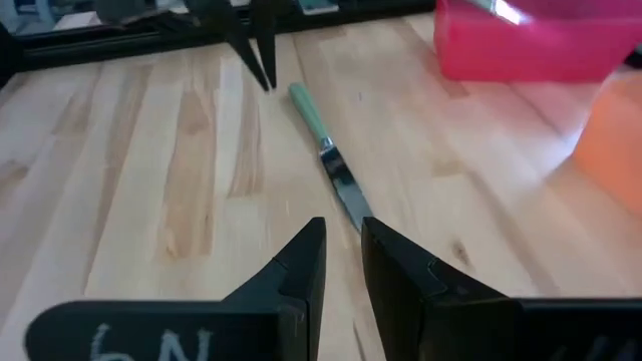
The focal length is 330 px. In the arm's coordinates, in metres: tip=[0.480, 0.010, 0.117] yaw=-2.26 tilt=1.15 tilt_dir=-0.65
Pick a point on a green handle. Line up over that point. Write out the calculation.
Green handle: pixel (299, 94)
Where the gripper would land: (353, 349)
Offset right in the picture: about -0.039 m
Offset up in the picture: about 0.241 m
Picture right, in the arm's axes = (cos(yaw), sin(yaw)) = (cos(-2.26), sin(-2.26)) = (-0.636, -0.772)
Picture up, in the arm's axes = (-sin(yaw), cos(yaw)) = (0.772, -0.636)
Move = offset right * picture right + offset up * picture up = -0.039 * (-0.636, -0.772) + 0.241 * (0.772, -0.636) = (0.211, -0.123) m
New position = tip + move = (0.480, 0.010) + (0.211, -0.123) = (0.691, -0.113) m
Distance to move = sqrt(0.211^2 + (-0.123)^2) = 0.244 m
Lined up before the move (within 0.02 m)? 0.244 >= 0.02, so no
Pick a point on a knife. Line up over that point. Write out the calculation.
Knife: pixel (342, 178)
Where the gripper would land: (353, 349)
Offset right in the picture: about 0.000 m
Offset up in the picture: about 0.129 m
Picture right, in the arm's axes = (cos(yaw), sin(yaw)) = (cos(-2.26), sin(-2.26)) = (-0.636, -0.772)
Picture up, in the arm's axes = (-sin(yaw), cos(yaw)) = (0.772, -0.636)
Move = offset right * picture right + offset up * picture up = 0.000 * (-0.636, -0.772) + 0.129 * (0.772, -0.636) = (0.100, -0.082) m
New position = tip + move = (0.480, 0.010) + (0.100, -0.082) = (0.580, -0.072) m
Distance to move = sqrt(0.100^2 + (-0.082)^2) = 0.129 m
Lined up before the move (within 0.02 m)? 0.129 >= 0.02, so no
